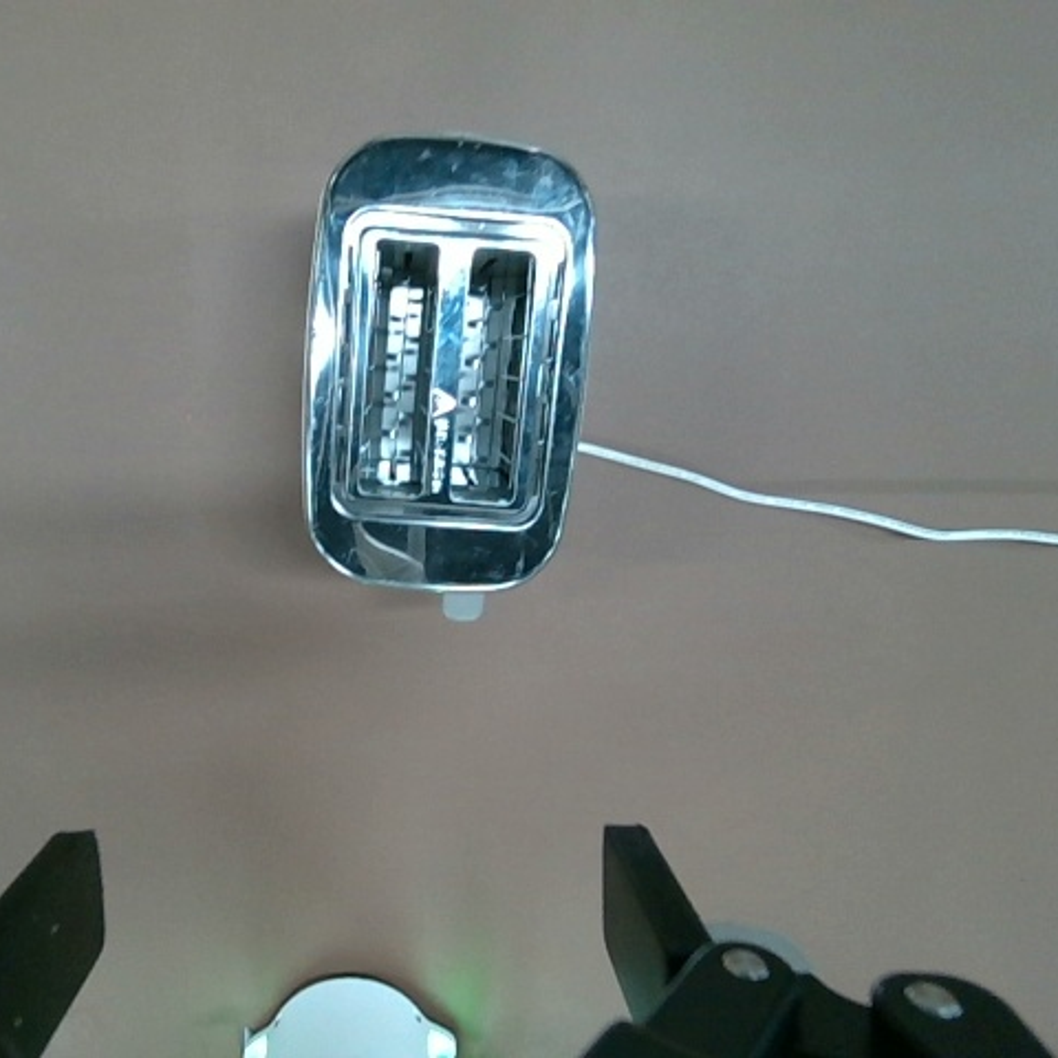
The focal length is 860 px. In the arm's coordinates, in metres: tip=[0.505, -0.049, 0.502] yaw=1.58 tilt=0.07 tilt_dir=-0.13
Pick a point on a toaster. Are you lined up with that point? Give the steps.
Toaster: pixel (448, 364)
Where the gripper would land: (389, 531)
Error right in the picture ≈ 0.034 m
Error up in the picture ≈ 0.094 m
Picture right, in the arm's axes = (cos(yaw), sin(yaw)) = (cos(1.58), sin(1.58)) = (-0.009, 1.000)
Picture up, in the arm's axes = (-sin(yaw), cos(yaw)) = (-1.000, -0.009)
Move = error right × picture right + error up × picture up = 0.034 × (-0.009, 1.000) + 0.094 × (-1.000, -0.009) = (-0.094, 0.033) m
Goal = tip + move = (0.505, -0.049) + (-0.094, 0.033) = (0.411, -0.016) m
Distance to move = √((-0.094)² + 0.033²) = 0.100 m
Lined up (within 0.02 m)? 0.100 ≥ 0.02, so no
